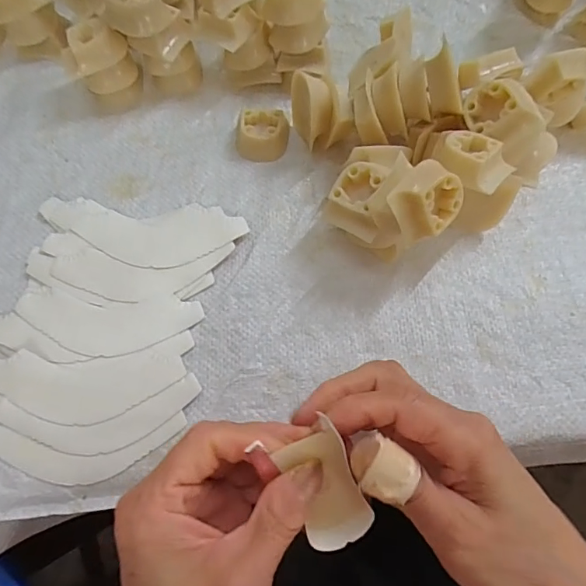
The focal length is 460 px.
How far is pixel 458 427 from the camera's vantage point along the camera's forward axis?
0.180 meters

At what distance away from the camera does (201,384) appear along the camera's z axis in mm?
279

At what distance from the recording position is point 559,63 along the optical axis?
0.278 metres

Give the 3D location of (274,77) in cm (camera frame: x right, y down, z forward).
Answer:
(-1.4, -16.8, 35.5)

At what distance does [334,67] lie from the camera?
368mm

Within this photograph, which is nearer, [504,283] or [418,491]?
[418,491]

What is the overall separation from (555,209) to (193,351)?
268 millimetres

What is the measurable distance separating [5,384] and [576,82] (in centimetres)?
40.0

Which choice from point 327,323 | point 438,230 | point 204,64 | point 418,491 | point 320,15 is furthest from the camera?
point 204,64

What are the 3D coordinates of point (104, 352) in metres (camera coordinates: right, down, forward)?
(-0.117, 0.037, 0.283)

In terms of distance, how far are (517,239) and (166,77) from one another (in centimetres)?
29.2

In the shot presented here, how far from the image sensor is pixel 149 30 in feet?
1.053

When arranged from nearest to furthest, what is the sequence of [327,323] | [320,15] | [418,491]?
[418,491], [327,323], [320,15]

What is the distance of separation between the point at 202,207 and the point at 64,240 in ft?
0.313

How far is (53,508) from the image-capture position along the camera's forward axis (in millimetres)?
262

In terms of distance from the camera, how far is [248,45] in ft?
1.110

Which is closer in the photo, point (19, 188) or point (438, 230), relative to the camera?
point (438, 230)

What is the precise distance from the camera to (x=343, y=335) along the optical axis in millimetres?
292

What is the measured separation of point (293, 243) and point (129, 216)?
11.7cm

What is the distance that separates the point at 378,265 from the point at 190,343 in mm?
135

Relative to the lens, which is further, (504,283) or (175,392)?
(504,283)

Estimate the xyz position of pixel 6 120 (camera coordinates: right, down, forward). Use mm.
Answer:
(-220, -132, 351)

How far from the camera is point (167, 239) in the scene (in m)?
0.311
